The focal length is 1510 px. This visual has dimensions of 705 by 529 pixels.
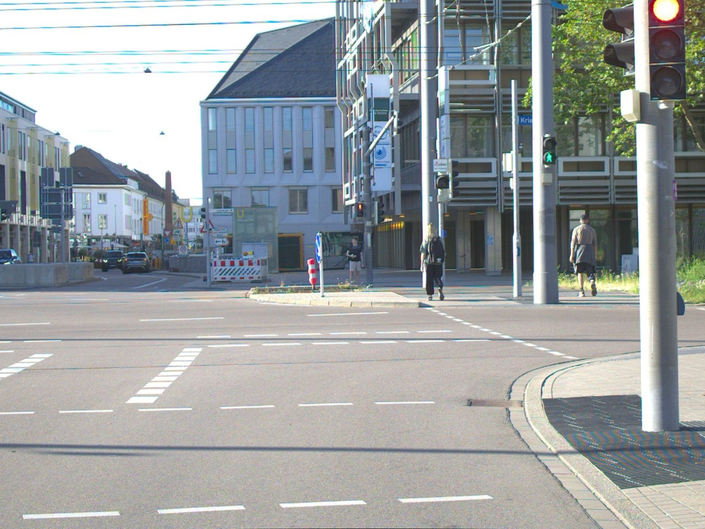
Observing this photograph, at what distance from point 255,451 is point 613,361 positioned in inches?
332

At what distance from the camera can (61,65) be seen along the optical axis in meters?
36.5

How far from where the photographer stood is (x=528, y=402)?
45.3ft

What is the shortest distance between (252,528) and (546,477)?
7.93ft

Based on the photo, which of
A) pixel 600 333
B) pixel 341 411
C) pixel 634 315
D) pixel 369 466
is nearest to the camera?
pixel 369 466

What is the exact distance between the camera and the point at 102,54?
1324 inches

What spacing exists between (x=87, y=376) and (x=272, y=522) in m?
8.82

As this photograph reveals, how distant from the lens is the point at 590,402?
13554mm

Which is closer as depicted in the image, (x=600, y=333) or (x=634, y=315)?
(x=600, y=333)

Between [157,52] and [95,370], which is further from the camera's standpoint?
[157,52]

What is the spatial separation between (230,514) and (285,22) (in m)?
29.8

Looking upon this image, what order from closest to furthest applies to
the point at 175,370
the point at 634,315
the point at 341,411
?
1. the point at 341,411
2. the point at 175,370
3. the point at 634,315

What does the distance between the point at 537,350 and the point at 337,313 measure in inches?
311

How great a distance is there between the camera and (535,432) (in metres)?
11.8

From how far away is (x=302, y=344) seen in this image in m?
20.5

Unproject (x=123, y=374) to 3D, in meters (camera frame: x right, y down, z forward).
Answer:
(-2.50, 1.20, 16.52)

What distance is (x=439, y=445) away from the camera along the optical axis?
35.9ft

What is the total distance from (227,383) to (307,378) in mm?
975

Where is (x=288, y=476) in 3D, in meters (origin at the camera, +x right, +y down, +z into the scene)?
(-0.40, 1.33, 9.52)

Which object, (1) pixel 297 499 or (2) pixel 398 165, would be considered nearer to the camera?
(1) pixel 297 499

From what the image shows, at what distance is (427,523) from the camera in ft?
26.3

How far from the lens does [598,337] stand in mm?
21945

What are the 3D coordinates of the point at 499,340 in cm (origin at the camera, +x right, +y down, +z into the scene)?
(210, 108, 2155)
